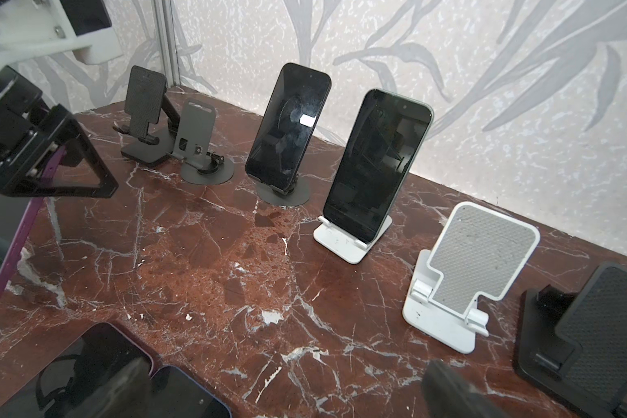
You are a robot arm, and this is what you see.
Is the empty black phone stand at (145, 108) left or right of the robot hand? Left.
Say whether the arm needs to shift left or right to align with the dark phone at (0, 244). Left.
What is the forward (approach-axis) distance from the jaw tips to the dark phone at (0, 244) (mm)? 118 mm.
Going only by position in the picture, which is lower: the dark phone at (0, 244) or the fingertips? The fingertips.
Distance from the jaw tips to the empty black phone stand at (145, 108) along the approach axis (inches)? 14.7 in.
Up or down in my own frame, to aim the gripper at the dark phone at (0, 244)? Down.
